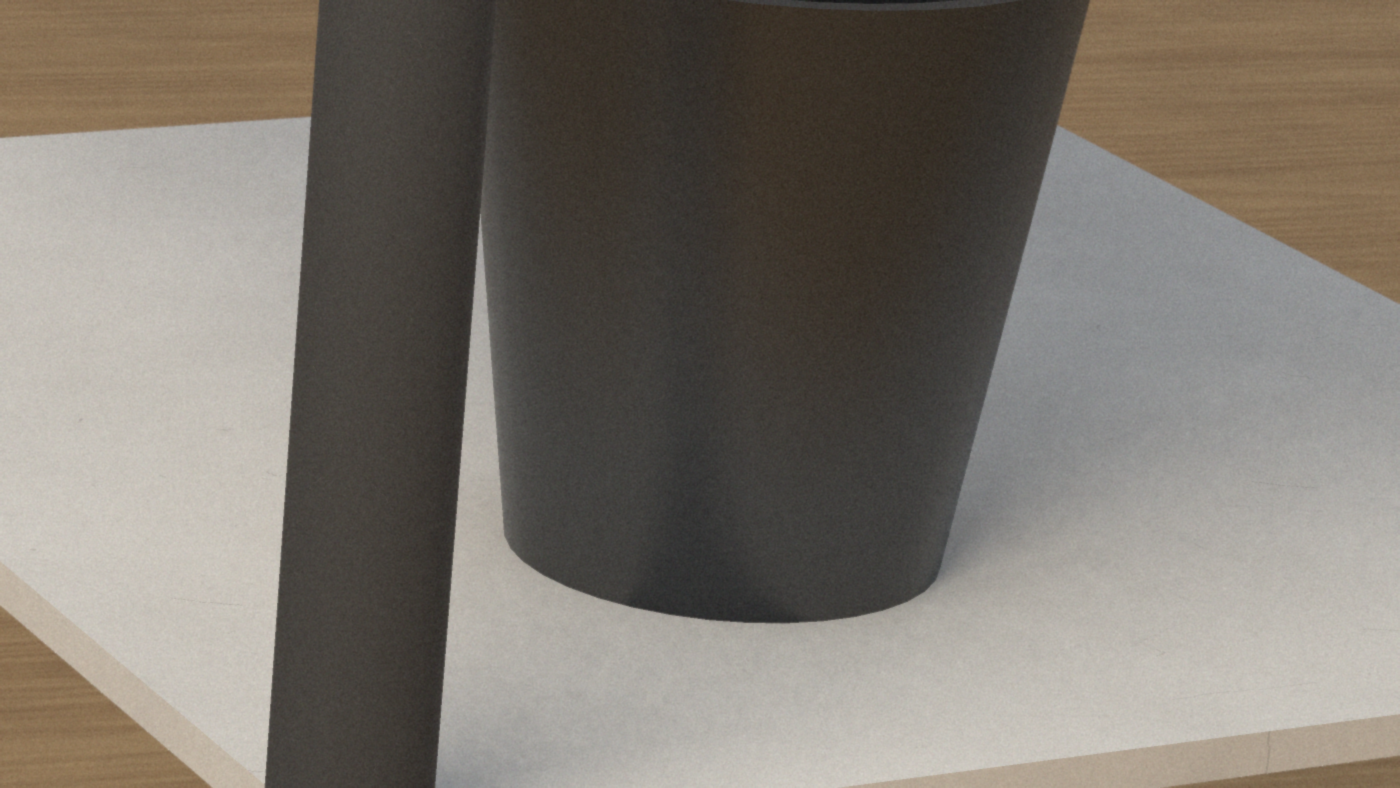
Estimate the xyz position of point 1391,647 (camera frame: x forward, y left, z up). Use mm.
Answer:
(798, -87, -32)

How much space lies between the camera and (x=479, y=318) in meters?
0.894

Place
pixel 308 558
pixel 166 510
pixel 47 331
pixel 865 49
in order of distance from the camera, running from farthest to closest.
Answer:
1. pixel 47 331
2. pixel 166 510
3. pixel 865 49
4. pixel 308 558

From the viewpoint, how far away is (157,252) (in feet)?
2.987

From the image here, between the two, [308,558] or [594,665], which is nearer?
[308,558]

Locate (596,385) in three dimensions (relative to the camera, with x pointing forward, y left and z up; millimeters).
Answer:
(778, 13, 1)

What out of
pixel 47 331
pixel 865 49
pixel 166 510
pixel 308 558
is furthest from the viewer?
pixel 47 331

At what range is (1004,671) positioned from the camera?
0.778 m

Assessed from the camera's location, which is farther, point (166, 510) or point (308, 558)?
point (166, 510)

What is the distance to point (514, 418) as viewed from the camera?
2.601 feet

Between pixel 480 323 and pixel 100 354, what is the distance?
5.8 centimetres

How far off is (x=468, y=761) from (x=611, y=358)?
64 mm

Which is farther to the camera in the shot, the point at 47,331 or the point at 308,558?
the point at 47,331

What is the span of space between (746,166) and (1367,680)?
103 millimetres

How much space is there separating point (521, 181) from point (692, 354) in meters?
0.030

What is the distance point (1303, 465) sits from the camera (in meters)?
0.863

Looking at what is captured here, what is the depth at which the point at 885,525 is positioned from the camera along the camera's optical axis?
2.583ft

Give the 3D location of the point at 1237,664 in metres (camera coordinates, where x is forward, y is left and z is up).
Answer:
(0.787, -0.067, -0.034)

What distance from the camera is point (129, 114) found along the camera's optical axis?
2.010m

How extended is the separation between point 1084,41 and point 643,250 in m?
1.442

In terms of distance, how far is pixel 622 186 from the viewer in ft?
2.507

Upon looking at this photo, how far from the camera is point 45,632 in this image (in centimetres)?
77.4
